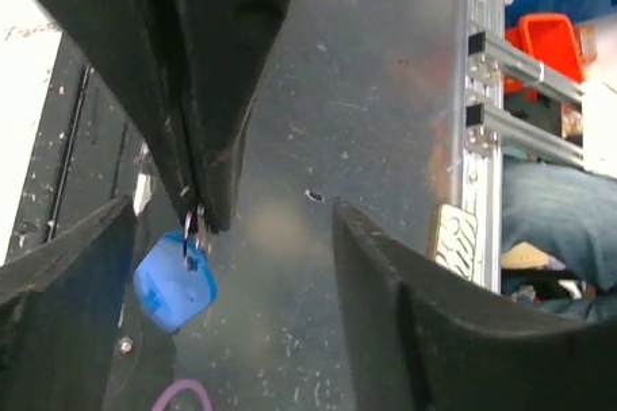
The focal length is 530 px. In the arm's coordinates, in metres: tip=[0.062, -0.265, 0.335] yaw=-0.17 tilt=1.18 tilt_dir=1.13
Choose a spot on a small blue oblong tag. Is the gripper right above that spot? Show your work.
Small blue oblong tag: at (175, 288)
Going straight down, the gripper lands at: (29, 248)
Error right in the image ≈ -0.018 m (measured in the arm's xy plane; from this camera angle, the point appears right of the landing spot)
Error up in the image ≈ -0.020 m
Image right, in the arm's axes = (cos(yaw), sin(yaw)) = (cos(-0.17), sin(-0.17)) = (0.986, -0.169)
Image up, in the arm's axes = (-sin(yaw), cos(yaw)) = (0.169, 0.986)
Move = error right * image right + error up * image up = -0.018 * (0.986, -0.169) + (-0.020) * (0.169, 0.986) = (-0.021, -0.017) m
New position = tip + move = (0.062, -0.265) + (-0.021, -0.017) = (0.041, -0.282) m
Length of the move = sqrt((-0.021)^2 + (-0.017)^2) = 0.027 m
Lined up (within 0.02 m)? 0.027 >= 0.02, so no
